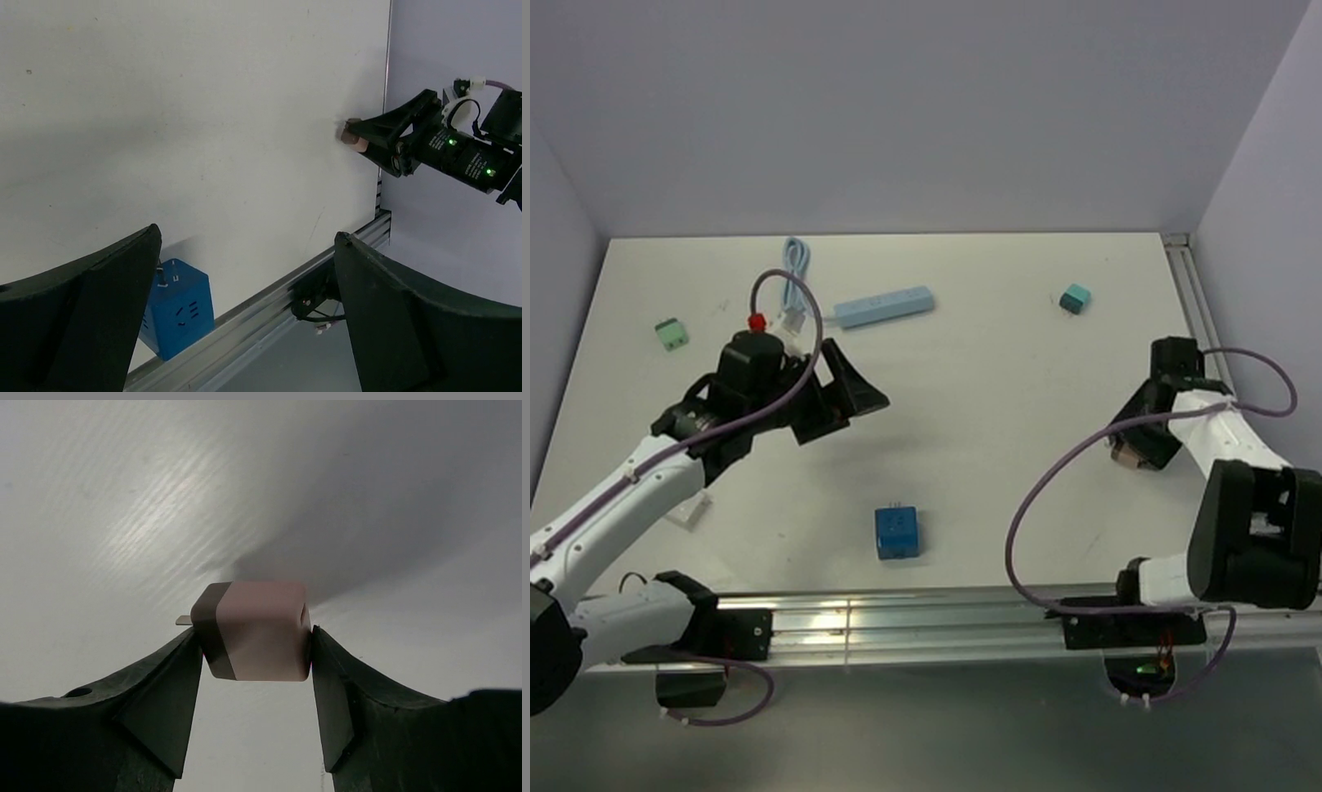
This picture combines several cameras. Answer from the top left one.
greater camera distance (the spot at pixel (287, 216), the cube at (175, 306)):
the spot at pixel (287, 216)
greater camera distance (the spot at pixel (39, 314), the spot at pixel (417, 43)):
the spot at pixel (417, 43)
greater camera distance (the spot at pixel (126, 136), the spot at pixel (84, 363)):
the spot at pixel (126, 136)
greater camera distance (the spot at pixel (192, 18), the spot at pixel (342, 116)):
the spot at pixel (342, 116)
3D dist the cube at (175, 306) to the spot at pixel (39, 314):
21.4 cm
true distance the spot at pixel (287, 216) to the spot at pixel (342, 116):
20.5 cm
